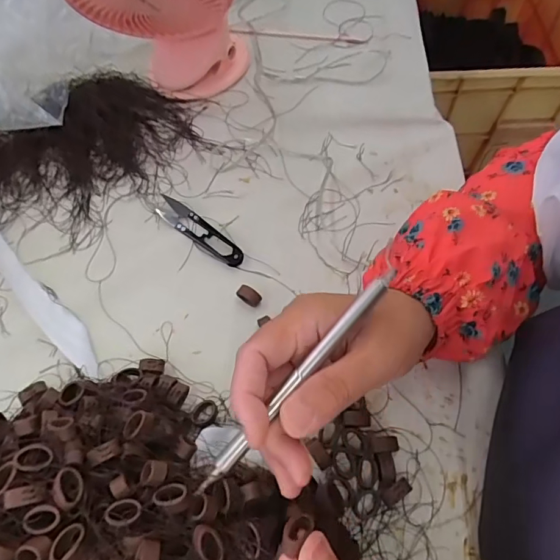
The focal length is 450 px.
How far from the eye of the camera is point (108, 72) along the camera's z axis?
480mm

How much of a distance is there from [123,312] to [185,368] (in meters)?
0.074

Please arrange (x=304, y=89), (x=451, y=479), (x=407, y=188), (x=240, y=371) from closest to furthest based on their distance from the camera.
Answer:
(x=240, y=371) < (x=451, y=479) < (x=407, y=188) < (x=304, y=89)

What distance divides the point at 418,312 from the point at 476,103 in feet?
2.867

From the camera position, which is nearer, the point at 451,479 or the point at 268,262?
the point at 451,479

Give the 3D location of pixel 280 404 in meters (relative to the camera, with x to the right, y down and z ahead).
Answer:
(0.000, 0.061, 0.224)

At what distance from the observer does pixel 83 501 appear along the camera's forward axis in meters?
0.262

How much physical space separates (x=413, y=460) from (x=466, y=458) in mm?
37

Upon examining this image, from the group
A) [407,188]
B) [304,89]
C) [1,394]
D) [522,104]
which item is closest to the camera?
[1,394]

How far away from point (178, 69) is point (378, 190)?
9.86 inches

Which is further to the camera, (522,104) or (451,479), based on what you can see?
(522,104)

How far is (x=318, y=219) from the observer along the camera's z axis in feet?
1.356

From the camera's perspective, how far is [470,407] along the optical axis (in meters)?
0.333

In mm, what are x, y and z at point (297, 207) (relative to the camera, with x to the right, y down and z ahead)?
(16, -67, 418)

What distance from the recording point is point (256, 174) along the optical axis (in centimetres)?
44.1

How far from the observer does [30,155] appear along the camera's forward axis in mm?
435

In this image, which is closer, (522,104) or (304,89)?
(304,89)

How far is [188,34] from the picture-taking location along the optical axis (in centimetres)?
44.1

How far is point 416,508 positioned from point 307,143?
0.331 meters

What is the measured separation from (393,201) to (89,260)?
28.0 cm

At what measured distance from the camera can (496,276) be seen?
0.281 metres

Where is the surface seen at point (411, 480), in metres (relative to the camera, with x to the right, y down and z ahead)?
(0.091, 0.138, 0.313)

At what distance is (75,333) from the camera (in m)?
0.365
